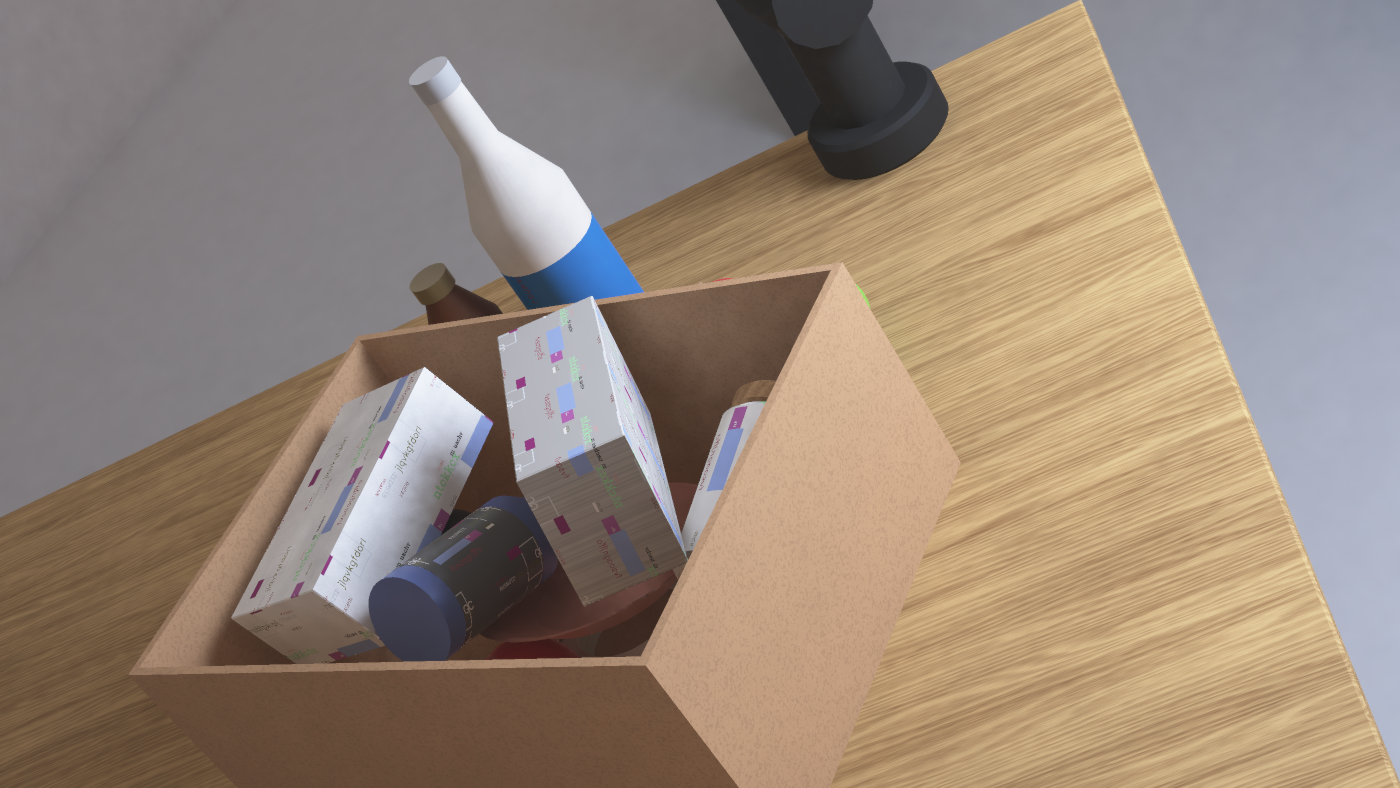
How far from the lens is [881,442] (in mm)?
1245

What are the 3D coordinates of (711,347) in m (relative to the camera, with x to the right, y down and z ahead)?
(0.007, -0.029, 1.320)

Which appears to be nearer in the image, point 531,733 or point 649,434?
point 531,733

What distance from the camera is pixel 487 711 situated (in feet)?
3.751

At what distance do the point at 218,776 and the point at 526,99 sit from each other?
266.7 cm

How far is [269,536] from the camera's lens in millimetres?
1376

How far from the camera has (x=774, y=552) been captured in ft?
3.759

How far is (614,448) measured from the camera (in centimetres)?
114.9

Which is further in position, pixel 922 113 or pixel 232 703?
pixel 922 113

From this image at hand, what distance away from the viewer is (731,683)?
3.619 feet

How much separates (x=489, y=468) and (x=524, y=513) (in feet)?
0.716

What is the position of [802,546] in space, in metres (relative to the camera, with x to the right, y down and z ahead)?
(0.057, 0.084, 1.168)

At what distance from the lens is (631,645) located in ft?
4.402

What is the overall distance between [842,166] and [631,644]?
0.463 meters

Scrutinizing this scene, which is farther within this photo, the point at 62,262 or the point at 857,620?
the point at 62,262

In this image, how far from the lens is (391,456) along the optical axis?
131.0 cm

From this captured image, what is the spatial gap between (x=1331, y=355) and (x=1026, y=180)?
1.008 meters

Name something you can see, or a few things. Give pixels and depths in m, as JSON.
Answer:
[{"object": "box", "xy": [588, 453], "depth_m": 1.148}]
